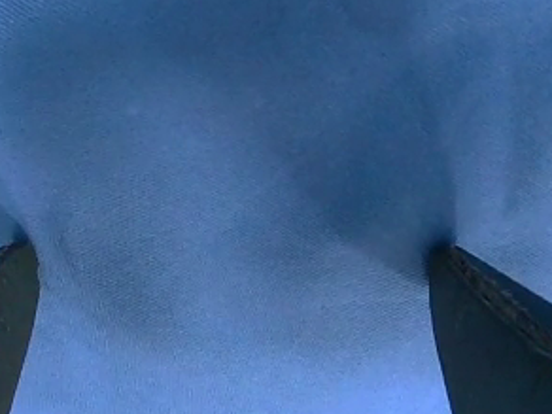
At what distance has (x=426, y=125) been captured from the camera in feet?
0.441

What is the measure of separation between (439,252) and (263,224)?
0.116 feet

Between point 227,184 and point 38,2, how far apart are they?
0.156 feet

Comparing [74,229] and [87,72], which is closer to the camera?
[87,72]

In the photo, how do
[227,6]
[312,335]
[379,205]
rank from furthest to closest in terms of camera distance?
[312,335]
[379,205]
[227,6]

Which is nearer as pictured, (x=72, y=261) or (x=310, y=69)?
(x=310, y=69)

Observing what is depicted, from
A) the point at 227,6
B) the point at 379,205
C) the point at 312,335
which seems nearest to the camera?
the point at 227,6

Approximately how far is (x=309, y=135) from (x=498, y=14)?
0.039 meters

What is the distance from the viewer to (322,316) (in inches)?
6.36

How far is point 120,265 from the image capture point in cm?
15.5

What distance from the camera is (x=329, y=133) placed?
136 mm

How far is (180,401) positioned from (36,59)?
0.090m

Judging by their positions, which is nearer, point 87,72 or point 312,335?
point 87,72

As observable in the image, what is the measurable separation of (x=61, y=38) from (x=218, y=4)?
28mm

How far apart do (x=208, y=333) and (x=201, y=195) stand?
1.44 inches

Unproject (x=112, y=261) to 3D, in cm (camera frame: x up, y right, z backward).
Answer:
(-1.1, -3.4, -15.5)

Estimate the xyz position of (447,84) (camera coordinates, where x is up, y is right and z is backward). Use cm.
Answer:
(2.2, 3.0, -12.9)

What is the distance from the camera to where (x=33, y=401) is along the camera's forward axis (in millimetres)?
181

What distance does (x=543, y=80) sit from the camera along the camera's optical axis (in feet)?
0.422

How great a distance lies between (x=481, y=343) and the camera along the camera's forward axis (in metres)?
0.118

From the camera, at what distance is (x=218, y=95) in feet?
0.434

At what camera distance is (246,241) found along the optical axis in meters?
0.151

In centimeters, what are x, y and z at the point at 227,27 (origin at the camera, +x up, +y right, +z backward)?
(3.1, -0.8, -12.5)
